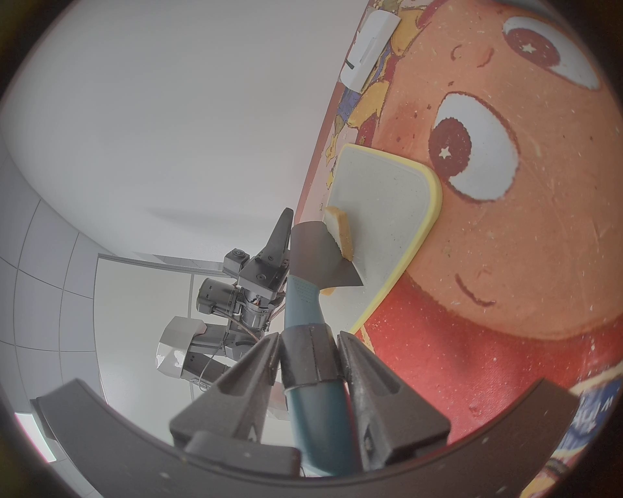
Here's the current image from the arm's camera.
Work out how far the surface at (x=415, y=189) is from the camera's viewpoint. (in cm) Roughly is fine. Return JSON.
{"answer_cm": 9}
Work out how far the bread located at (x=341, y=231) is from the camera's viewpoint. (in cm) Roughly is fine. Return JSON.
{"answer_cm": 16}
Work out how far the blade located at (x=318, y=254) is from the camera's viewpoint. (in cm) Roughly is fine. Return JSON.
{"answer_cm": 16}
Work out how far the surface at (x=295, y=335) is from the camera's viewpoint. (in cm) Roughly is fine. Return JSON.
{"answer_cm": 7}
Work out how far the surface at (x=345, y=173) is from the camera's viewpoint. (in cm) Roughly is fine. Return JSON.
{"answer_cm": 21}
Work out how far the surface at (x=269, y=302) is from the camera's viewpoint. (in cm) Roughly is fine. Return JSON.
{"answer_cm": 23}
